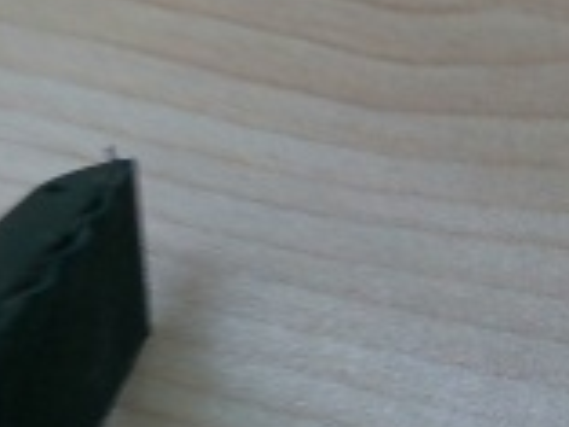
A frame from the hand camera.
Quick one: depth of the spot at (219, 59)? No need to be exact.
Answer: 13 cm
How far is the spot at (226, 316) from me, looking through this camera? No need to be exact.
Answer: 11 cm
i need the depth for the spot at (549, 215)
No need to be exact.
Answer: 11 cm
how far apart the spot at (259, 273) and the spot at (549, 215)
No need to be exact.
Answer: 4 cm
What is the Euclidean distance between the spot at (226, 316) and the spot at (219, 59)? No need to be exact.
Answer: 4 cm
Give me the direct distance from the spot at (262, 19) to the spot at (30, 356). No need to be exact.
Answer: 7 cm
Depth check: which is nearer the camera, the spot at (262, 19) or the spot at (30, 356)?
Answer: The spot at (30, 356)
